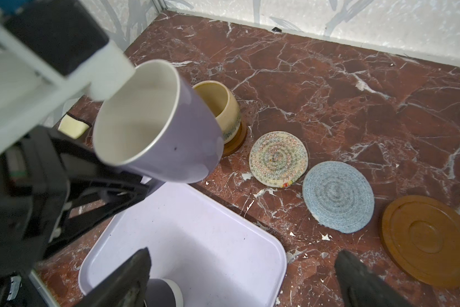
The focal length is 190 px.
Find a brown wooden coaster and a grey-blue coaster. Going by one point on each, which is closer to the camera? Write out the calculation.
Brown wooden coaster: at (429, 239), depth ≈ 25.8 cm
Grey-blue coaster: at (336, 188), depth ≈ 30.8 cm
Depths: 25.8 < 30.8
Closer to the camera: brown wooden coaster
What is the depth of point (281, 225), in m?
0.307
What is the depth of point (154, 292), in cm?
22.9
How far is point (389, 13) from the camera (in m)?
0.391
